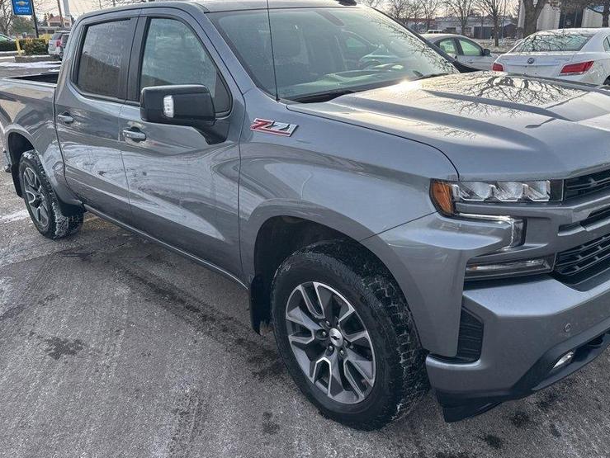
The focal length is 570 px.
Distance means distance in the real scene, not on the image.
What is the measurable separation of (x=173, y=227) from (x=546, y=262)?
7.04 feet

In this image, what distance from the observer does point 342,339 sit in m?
2.50

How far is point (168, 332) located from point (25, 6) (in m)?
38.6

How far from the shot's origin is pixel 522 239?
6.40 feet

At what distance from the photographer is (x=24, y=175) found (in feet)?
17.4

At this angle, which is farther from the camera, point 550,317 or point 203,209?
point 203,209

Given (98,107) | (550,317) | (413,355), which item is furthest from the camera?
(98,107)

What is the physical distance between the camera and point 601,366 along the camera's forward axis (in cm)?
295

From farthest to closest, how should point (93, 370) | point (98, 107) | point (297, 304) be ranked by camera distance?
point (98, 107), point (93, 370), point (297, 304)

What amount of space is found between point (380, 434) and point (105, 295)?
241cm

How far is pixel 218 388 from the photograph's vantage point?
2987 mm

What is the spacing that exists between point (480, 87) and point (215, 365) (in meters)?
2.06

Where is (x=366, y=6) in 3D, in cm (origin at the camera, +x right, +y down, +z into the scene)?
(45, -164, 411)

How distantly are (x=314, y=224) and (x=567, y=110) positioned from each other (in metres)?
1.19

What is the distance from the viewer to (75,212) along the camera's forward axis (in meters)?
4.97

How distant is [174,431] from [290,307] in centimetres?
78

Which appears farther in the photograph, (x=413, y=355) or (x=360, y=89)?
(x=360, y=89)

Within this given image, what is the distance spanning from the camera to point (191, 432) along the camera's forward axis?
2.68m

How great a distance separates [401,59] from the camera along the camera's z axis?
3398 millimetres

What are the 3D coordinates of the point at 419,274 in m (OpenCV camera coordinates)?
(0.42, 0.16, 2.04)

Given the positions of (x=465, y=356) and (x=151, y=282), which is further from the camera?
(x=151, y=282)

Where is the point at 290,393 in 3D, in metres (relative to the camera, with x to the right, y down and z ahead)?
(-0.07, 0.84, 2.92)

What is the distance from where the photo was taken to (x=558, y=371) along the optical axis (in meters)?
2.14
